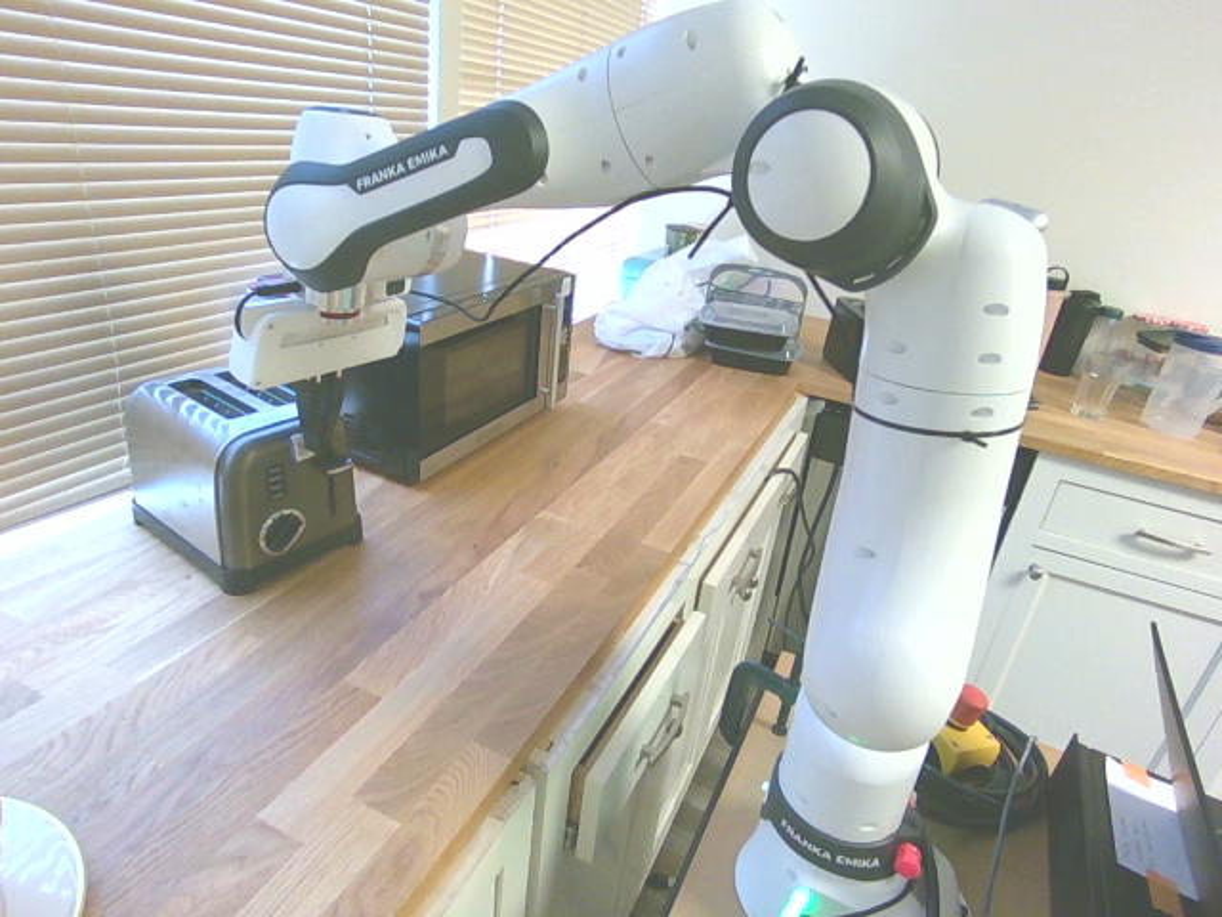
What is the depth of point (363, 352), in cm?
81.7
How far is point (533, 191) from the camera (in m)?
0.536
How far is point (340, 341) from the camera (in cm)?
78.1
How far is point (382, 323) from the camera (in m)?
0.827
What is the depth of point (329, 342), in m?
0.768
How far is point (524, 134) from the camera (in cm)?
51.0
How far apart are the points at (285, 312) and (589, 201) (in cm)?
32.7
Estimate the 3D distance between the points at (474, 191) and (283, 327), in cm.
28.5
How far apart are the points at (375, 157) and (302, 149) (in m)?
0.166
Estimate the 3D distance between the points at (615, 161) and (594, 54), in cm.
7.2
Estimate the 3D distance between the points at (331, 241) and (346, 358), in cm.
23.7
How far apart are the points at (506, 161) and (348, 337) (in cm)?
34.7
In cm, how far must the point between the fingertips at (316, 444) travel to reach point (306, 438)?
1.2
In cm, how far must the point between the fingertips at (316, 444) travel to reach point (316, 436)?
2.3
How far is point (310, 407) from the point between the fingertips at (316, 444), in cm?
5.4
